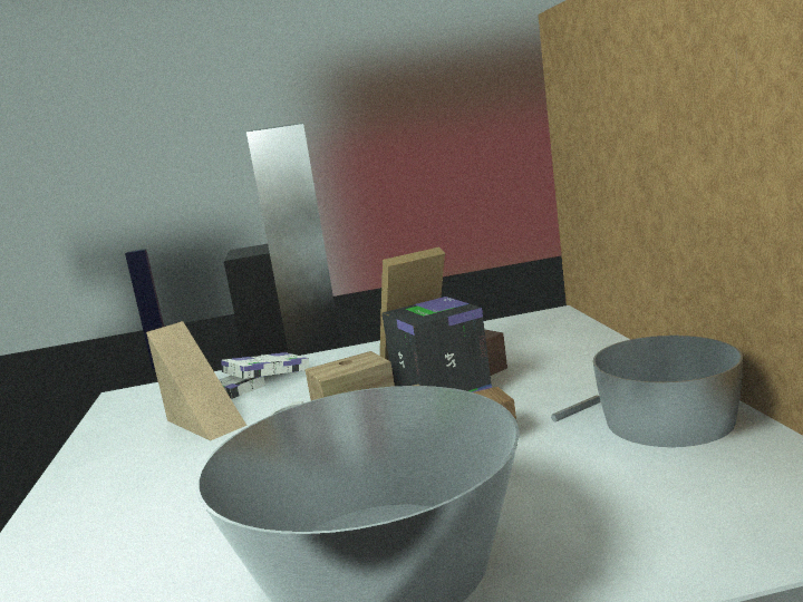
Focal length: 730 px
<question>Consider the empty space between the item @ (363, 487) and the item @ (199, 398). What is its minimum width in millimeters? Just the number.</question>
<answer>266</answer>
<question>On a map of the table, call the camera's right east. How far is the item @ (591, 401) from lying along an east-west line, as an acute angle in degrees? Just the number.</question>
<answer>32</answer>
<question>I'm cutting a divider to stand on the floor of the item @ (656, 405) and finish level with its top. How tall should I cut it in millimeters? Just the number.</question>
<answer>67</answer>
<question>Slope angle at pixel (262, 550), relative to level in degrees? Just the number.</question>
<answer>72</answer>
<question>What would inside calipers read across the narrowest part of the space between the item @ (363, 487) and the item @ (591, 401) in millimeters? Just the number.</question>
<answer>187</answer>
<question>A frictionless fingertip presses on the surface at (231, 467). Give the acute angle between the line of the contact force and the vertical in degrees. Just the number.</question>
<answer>72</answer>
